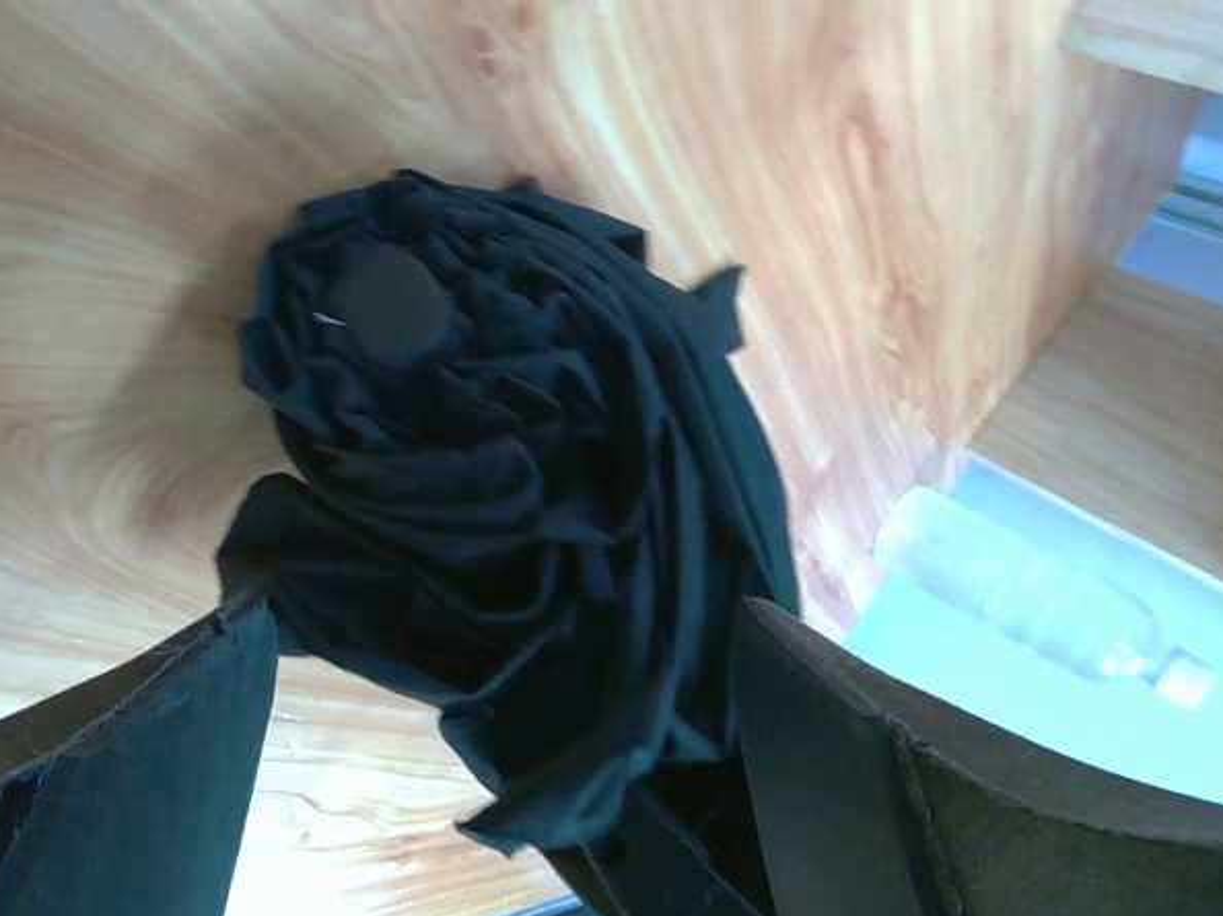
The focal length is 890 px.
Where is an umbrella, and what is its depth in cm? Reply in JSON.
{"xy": [509, 556], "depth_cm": 13.9}
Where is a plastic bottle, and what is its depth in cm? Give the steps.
Position in the image: (1092, 628)
Edges: (1026, 645), (1068, 565)
Size in pixels = sqrt((1068 - 1026)^2 + (645 - 565)^2) = 90 px
True size ≈ 5.9 cm
Distance from the camera = focal length * true size / size in pixels = 890 * 5.9 / 90 = 58.3 cm
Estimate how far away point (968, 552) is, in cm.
60.6
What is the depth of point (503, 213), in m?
0.158
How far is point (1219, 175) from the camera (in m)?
0.718
